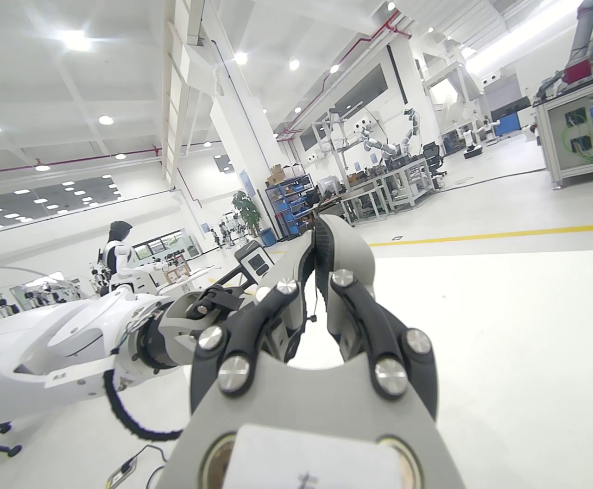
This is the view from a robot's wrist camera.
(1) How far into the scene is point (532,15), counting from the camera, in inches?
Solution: 173.6
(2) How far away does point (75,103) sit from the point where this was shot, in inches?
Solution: 172.8
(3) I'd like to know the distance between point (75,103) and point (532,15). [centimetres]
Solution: 1003.4
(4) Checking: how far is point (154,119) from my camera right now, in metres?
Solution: 5.717
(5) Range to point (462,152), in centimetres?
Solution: 587.5
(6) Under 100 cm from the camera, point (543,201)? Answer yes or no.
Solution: no
